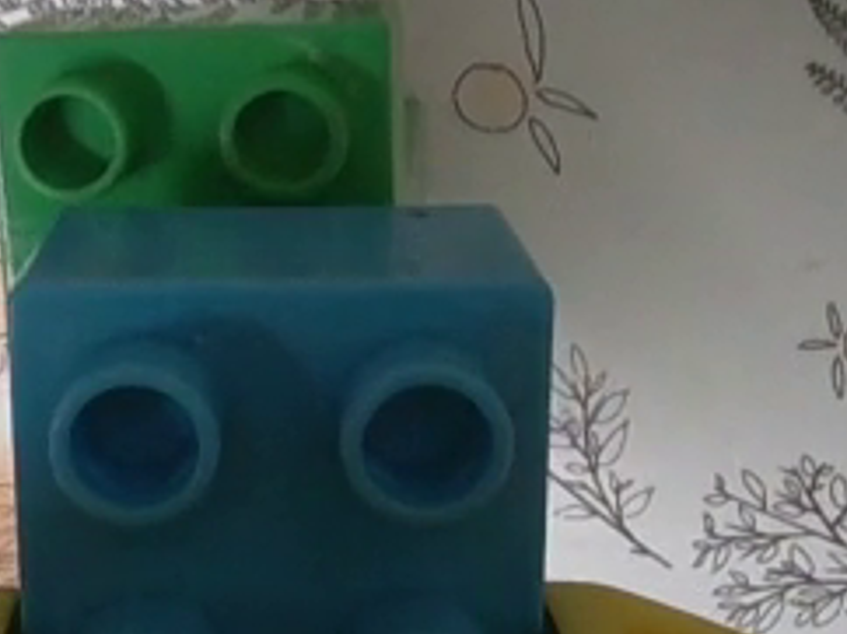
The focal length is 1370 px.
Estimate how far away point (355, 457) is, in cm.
7.6
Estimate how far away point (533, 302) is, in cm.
7.9
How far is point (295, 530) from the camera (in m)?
0.081
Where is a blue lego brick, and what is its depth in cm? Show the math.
Position in the image: (278, 415)
Endpoints: (22, 591), (540, 591)
Size in the image = 540 - 22 = 518 px
Actual size ~ 3.1 cm
Distance = focal length * actual size / size in the image = 1370 * 3.1 / 518 = 8.2 cm
